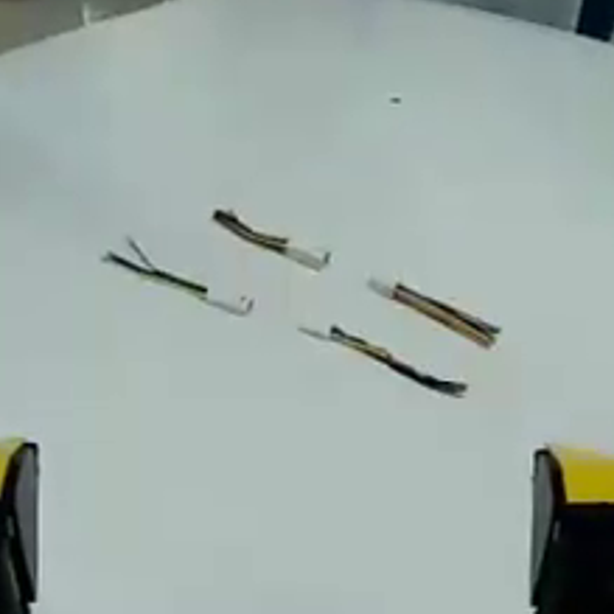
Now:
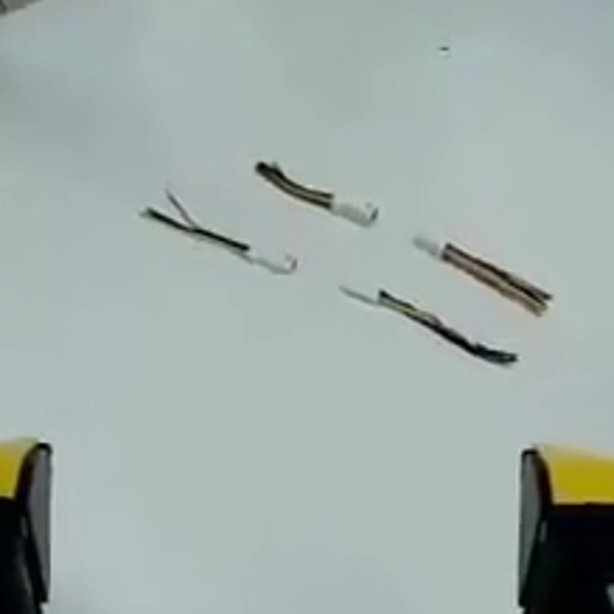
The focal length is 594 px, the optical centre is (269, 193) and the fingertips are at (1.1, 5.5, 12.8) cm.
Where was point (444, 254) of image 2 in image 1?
[395, 294]
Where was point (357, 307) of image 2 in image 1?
[311, 344]
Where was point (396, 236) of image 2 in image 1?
[349, 278]
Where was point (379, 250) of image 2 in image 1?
[332, 291]
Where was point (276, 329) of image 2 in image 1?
[233, 368]
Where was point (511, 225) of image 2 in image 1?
[461, 265]
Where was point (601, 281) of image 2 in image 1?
[550, 314]
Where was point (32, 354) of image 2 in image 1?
out of view
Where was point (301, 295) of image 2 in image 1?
[258, 335]
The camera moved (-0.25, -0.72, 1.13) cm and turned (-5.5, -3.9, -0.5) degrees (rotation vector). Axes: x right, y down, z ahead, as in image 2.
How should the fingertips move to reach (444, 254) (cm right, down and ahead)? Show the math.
In image 1: (395, 294)
Lens distortion: small
With the camera's turn undone = (395, 294) rotated by (5.5, 3.9, 0.5) degrees = (436, 239)
Shift in y = 239 - 254 = -15 px
Pixels from centre = 239 - 193 = 46 px
Depth = (focal length * move down - pixels from centre * move ahead) / shift = (594 * (-0.72) - 46 * 1.13) / (-15) = (-427.68 - 51.98) / (-15) = -479.66 / (-15) = 32.0 cm
Right of the camera ~ 9.7 cm
Down from the camera ~ 3.4 cm
From the fingertips = (right, down, depth) - fingertips = (9.7, 3.4, 32.0) - (1.1, 5.5, 12.8) = (8.6, -2.1, 19.2) cm
If I closed now, would that point be between the fingertips? no
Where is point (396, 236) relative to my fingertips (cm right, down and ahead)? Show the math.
In image 1: (349, 278)
Lens distortion: small
With the camera's turn undone = (349, 278) rotated by (5.5, 3.9, 0.5) degrees = (389, 222)
Shift in y = 222 - 236 = -14 px
Pixels from centre = 222 - 193 = 29 px
Depth = (focal length * move down - pixels from centre * move ahead) / shift = (594 * (-0.72) - 29 * 1.13) / (-14) = (-427.68 - 32.77) / (-14) = -460.45 / (-14) = 32.9 cm
Right of the camera = (x - centre x) * depth / focal length = (396 - 269) * 32.9 / 594 = 7.0 cm
Down from the camera = (y - centre y) * depth / focal length = (236 - 193) * 32.9 / 594 = 2.4 cm
From the fingertips = (right, down, depth) - fingertips = (7.0, 2.4, 32.9) - (1.1, 5.5, 12.8) = (5.9, -3.1, 20.1) cm
If I closed now, would that point be between the fingertips? no
